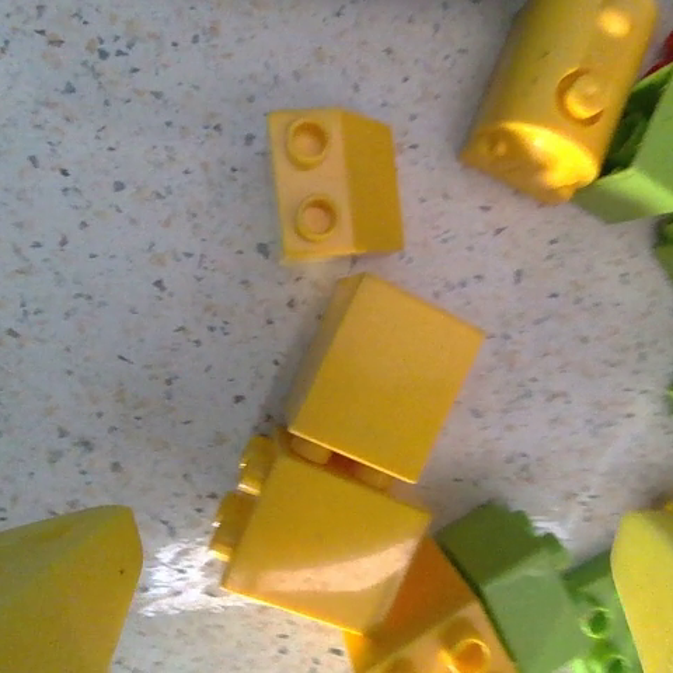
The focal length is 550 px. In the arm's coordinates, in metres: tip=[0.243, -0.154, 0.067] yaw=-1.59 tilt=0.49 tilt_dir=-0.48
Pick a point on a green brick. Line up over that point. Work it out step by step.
Green brick: pixel (515, 550)
Where the gripper would land: (346, 487)
Gap right in the image ≈ 0.044 m
Gap up in the image ≈ -0.022 m
Image right, in the arm's axes = (cos(yaw), sin(yaw)) = (cos(-1.59), sin(-1.59)) = (-0.019, -1.000)
Image up, in the arm's axes = (-sin(yaw), cos(yaw)) = (1.000, -0.019)
Move = gap right × image right + gap up × image up = 0.044 × (-0.019, -1.000) + (-0.022) × (1.000, -0.019) = (-0.023, -0.044) m
Goal = tip + move = (0.243, -0.154) + (-0.023, -0.044) = (0.220, -0.198) m
Length of the move = √((-0.023)² + (-0.044)²) = 0.050 m
Lined up already (within 0.02 m)? 0.050 ≥ 0.02, so no
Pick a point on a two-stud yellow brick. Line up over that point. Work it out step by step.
Two-stud yellow brick: pixel (330, 184)
Where the gripper would land: (346, 487)
Gap right in the image ≈ -0.003 m
Gap up in the image ≈ 0.066 m
Image right, in the arm's axes = (cos(yaw), sin(yaw)) = (cos(-1.59), sin(-1.59)) = (-0.019, -1.000)
Image up, in the arm's axes = (-sin(yaw), cos(yaw)) = (1.000, -0.019)
Move = gap right × image right + gap up × image up = -0.003 × (-0.019, -1.000) + 0.066 × (1.000, -0.019) = (0.066, 0.002) m
Goal = tip + move = (0.243, -0.154) + (0.066, 0.002) = (0.309, -0.152) m
Length of the move = √(0.066² + 0.002²) = 0.066 m
Lined up already (within 0.02 m)? 0.066 ≥ 0.02, so no
